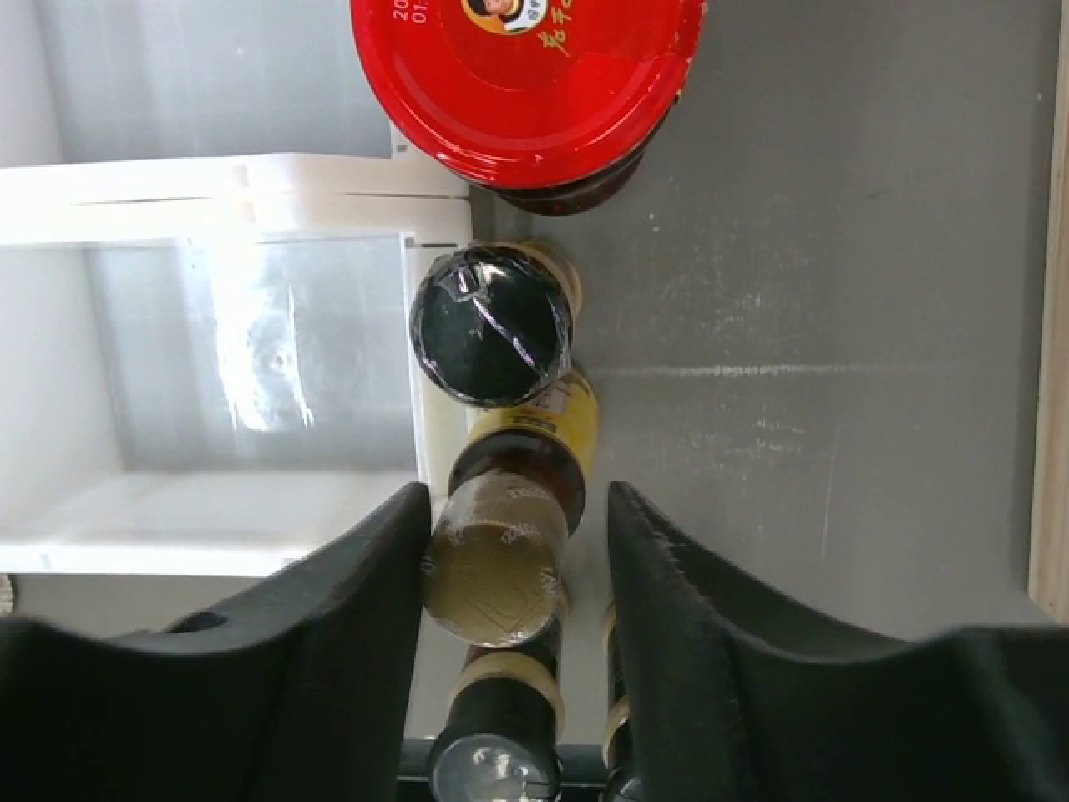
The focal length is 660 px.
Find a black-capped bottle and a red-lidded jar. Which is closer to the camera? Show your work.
Black-capped bottle: at (490, 328), depth ≈ 16.0 cm
Red-lidded jar: at (526, 76), depth ≈ 12.0 cm
Comparison: 12.0 < 16.0
Answer: red-lidded jar
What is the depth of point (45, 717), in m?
0.035
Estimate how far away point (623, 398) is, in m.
0.271
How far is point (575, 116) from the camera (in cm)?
12.1
